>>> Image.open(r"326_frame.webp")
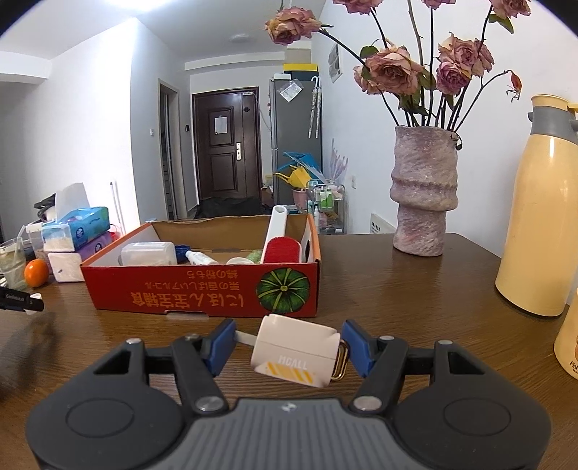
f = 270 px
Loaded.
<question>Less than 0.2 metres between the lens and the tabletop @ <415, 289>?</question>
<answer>no</answer>
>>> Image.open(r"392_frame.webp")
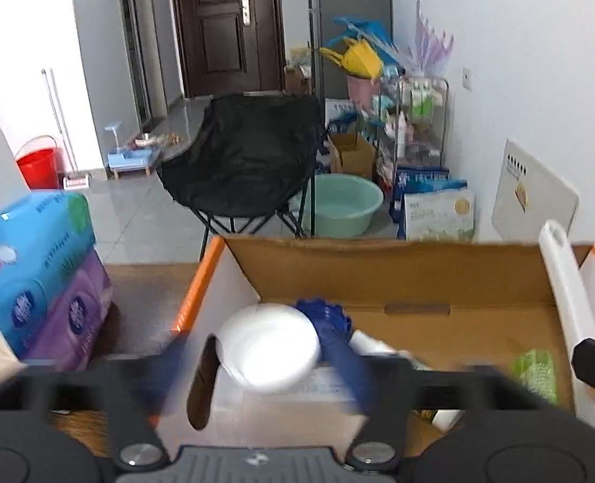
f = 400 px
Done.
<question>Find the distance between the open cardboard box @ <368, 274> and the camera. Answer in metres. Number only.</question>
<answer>0.31</answer>
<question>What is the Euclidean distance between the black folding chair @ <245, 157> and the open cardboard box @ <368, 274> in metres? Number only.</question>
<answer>1.25</answer>
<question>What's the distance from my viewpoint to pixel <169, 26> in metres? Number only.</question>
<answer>3.64</answer>
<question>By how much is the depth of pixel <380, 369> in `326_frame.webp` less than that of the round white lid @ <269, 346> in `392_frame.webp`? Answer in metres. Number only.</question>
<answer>0.08</answer>
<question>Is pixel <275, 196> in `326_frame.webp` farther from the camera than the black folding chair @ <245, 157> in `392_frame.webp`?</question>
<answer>yes</answer>
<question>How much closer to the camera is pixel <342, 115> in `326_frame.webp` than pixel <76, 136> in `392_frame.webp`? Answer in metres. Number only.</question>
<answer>0.39</answer>
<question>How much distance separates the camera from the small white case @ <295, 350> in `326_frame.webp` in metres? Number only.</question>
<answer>0.12</answer>
